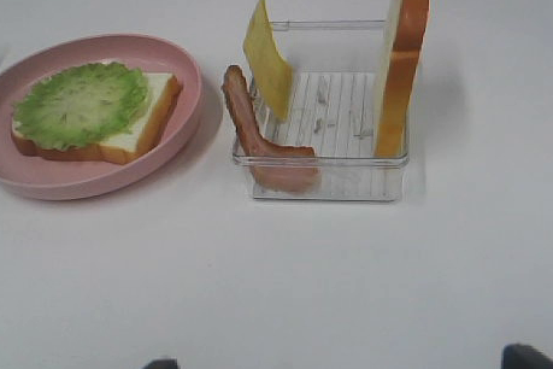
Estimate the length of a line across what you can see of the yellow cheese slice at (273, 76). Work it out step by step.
True size ≈ 8.9 cm
Opposite edges: (251, 19), (288, 113)
Apparent size = √((288 − 251)² + (113 − 19)²) = 101 px
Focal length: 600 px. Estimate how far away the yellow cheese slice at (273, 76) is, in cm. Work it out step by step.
Distance = focal length × true size / apparent size = 600 × 8.9 / 101 = 52.9 cm
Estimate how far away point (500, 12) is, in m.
0.637
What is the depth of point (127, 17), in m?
0.670
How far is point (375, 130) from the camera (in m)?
0.492
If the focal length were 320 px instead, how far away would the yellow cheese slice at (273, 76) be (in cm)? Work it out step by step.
Distance = focal length × true size / apparent size = 320 × 8.9 / 101 = 28.2 cm
